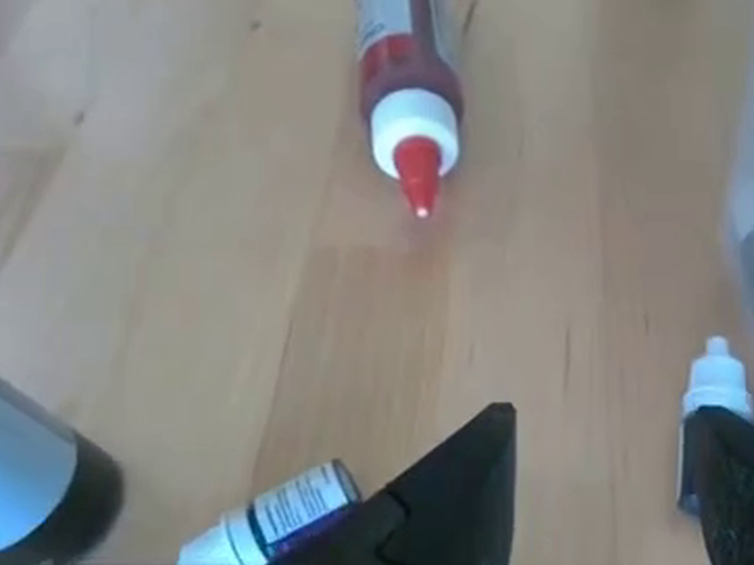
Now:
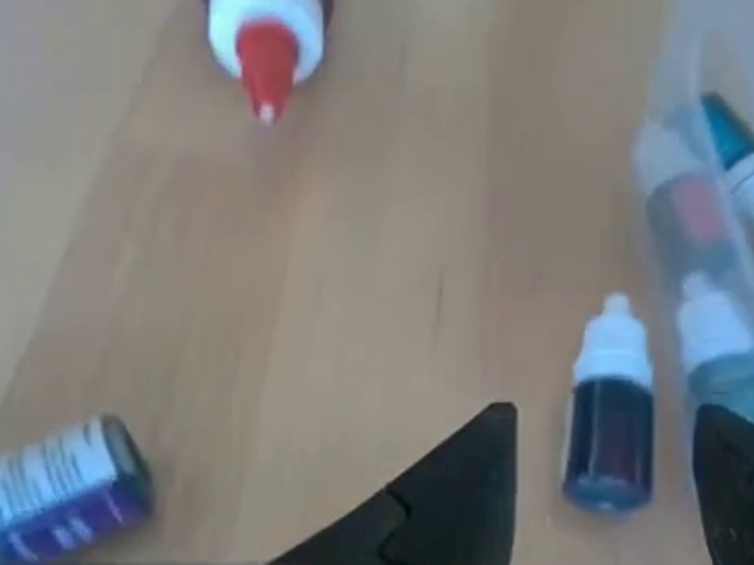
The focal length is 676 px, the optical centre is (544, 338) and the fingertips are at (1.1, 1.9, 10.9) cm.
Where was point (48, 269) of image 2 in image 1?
[278, 349]
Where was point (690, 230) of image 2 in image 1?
out of view
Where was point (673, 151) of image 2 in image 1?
out of view
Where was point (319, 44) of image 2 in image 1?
[456, 149]
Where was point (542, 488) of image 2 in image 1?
[660, 505]
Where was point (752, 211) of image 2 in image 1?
out of view
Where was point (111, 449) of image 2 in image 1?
[341, 483]
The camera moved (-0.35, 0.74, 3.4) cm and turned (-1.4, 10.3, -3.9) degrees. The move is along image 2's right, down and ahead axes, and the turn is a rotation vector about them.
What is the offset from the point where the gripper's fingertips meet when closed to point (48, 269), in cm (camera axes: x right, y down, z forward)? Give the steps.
In image 1: (278, 349)
Lens distortion: small
Corrected for the turn = (278, 349) rotated by (1.4, -10.3, 3.9) degrees = (126, 308)
Parallax in x = 126 - 48 = 78 px
Pixels from centre = 126 - 544 = -418 px
Depth = (focal length · move right - pixels from centre · move ahead) / parallax = (676 · (-0.35) - (-418) · 3.4) / 78 = (-236.6 - (-1421.2)) / 78 = 1184.6 / 78 = 15.2 cm
Right of the camera = (x - centre x) · depth / focal length = (48 - 544) · 15.2 / 676 = -11.2 cm
Down from the camera = (y - centre y) · depth / focal length = (269 - 338) · 15.2 / 676 = -1.6 cm
Offset = (right, down, depth) - fingertips = (-11.2, -1.6, 15.2) - (1.1, 1.9, 10.9) = (-12.3, -3.5, 4.3) cm
Between the fingers? no
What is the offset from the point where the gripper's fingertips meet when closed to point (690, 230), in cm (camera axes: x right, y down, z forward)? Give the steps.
In image 1: out of view, so can't triangulate
Estimated depth ≈ 16.5 cm
Right of the camera = (x - centre x) · depth / focal length = (690 - 544) · 16.5 / 676 = 3.6 cm
Down from the camera = (y - centre y) · depth / focal length = (230 - 338) · 16.5 / 676 = -2.6 cm
Offset = (right, down, depth) - fingertips = (3.6, -2.6, 16.5) - (1.1, 1.9, 10.9) = (2.5, -4.5, 5.6) cm
Between the fingers? no
